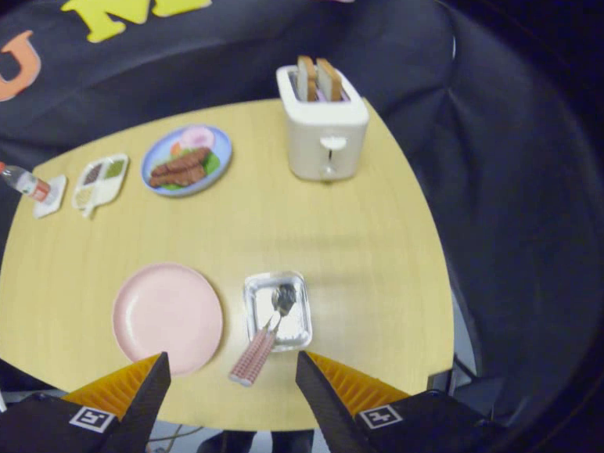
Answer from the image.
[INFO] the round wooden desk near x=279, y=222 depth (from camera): 42.1 centimeters
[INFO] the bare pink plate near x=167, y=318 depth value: 32.4 centimeters
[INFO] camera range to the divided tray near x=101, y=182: 44.0 centimeters
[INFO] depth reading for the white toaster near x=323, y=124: 32.3 centimeters
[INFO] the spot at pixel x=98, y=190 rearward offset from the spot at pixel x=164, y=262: 7.8 centimeters
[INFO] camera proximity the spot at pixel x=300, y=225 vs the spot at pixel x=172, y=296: the spot at pixel x=172, y=296
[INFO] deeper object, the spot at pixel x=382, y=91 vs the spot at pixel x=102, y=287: the spot at pixel x=382, y=91
